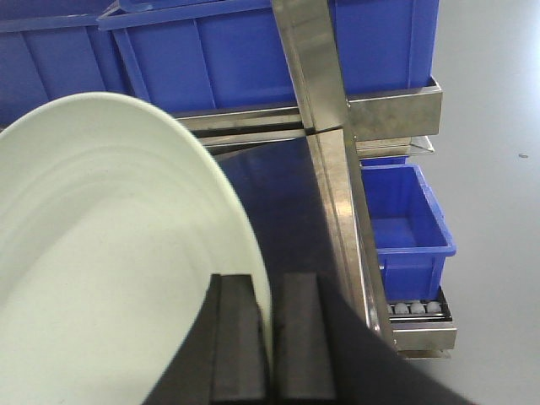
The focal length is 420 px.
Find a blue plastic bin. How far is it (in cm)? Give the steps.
Location: (413, 238)
Edges: (399, 164), (426, 298)
Size in the image = sqrt((426 - 399)^2 + (298 - 164)^2) = 137 px
Physical size ≈ 37.1 cm
Distance from the camera = focal length * physical size / size in the image = 420 * 37.1 / 137 = 113.7 cm
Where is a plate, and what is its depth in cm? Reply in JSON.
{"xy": [121, 214], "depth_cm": 18.4}
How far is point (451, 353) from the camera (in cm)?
105.1
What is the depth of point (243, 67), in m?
0.594
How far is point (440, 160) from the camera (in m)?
1.680
